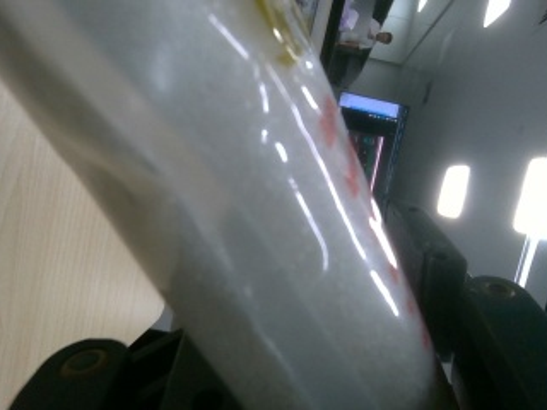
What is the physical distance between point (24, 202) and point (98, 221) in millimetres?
99

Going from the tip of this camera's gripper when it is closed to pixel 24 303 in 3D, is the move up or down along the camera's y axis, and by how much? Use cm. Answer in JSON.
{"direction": "down", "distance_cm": 7.1}

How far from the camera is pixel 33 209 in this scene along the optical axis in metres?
0.292

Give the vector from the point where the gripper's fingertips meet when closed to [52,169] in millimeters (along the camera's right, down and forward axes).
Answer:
(-188, -33, 188)

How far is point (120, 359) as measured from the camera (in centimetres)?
6.5

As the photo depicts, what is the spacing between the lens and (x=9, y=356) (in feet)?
1.009

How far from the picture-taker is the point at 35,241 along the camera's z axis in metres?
0.301

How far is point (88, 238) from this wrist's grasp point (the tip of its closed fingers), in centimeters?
32.4

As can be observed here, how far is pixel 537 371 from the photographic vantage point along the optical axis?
0.166 feet

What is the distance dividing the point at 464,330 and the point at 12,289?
0.325 metres

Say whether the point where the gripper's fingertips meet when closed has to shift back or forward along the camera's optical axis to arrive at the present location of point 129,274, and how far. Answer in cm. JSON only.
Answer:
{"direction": "forward", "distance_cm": 36.6}

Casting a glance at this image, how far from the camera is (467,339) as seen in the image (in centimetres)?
6.5

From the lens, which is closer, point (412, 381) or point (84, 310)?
point (412, 381)

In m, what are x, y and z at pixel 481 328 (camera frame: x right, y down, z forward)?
(0.036, 0.021, 0.061)

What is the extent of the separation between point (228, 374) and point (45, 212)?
0.983 feet

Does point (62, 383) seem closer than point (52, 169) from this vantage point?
Yes

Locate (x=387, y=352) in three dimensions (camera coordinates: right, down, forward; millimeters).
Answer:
(18, 23, 57)

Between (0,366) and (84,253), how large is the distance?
0.350 feet

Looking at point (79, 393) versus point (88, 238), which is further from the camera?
point (88, 238)

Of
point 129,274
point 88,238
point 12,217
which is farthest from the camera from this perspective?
point 129,274

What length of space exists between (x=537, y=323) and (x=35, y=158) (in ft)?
1.030

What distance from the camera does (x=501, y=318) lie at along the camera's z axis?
61mm

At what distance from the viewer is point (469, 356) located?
0.211ft

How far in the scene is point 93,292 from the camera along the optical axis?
1.325 ft

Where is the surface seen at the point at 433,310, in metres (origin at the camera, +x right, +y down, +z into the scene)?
(0.031, 0.020, 0.070)

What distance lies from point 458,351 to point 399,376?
0.060ft

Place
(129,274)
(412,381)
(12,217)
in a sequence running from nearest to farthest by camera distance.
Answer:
(412,381), (12,217), (129,274)
